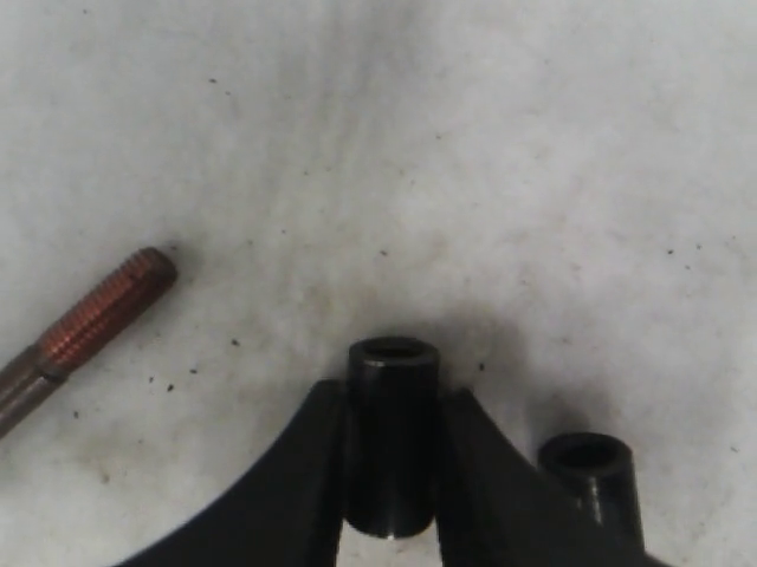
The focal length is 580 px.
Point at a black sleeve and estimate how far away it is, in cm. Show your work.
Location: (393, 455)
Opposite edges: (392, 337), (392, 538)
Apparent size = 538 − 337 = 201 px
Real size ≈ 3.6 cm
Depth = focal length × real size / apparent size = 580 × 3.6 / 201 = 10.4 cm
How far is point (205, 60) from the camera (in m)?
0.113
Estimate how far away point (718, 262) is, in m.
0.123
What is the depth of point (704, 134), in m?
0.119
